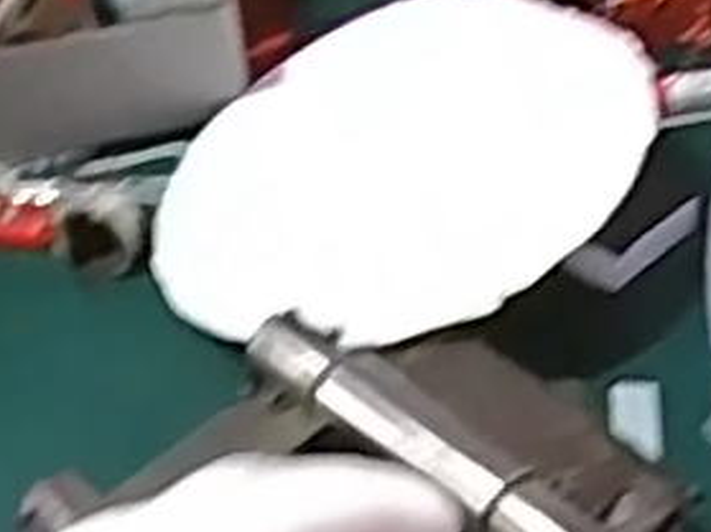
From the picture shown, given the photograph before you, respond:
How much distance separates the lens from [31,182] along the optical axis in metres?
0.625

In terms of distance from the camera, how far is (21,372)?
2.082 ft

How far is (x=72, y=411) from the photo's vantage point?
0.638 m

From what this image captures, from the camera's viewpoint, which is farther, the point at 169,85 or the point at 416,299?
the point at 169,85

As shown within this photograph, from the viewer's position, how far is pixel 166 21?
2.069 ft

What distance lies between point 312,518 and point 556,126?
1.128 ft

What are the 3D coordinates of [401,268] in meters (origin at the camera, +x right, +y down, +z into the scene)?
(0.016, 0.001, 0.526)

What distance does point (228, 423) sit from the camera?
1.600 feet

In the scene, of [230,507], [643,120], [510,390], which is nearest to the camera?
[230,507]

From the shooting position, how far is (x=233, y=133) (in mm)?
622

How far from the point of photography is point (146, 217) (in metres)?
0.604

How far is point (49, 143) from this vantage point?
0.655 m

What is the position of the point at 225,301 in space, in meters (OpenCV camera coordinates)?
(-0.047, 0.013, 0.540)

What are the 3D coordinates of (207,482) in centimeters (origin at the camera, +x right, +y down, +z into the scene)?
(-2.4, 3.5, 24.1)

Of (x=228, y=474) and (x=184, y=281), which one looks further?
(x=184, y=281)

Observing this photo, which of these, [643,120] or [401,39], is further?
[401,39]

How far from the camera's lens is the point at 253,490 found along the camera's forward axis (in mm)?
238

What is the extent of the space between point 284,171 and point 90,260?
0.083 meters

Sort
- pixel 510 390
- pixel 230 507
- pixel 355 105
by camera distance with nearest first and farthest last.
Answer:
pixel 230 507 → pixel 510 390 → pixel 355 105

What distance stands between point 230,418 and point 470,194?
126 millimetres

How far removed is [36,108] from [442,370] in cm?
24.7

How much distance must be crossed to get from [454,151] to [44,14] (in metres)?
0.183

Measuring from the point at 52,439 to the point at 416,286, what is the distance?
8.06 inches
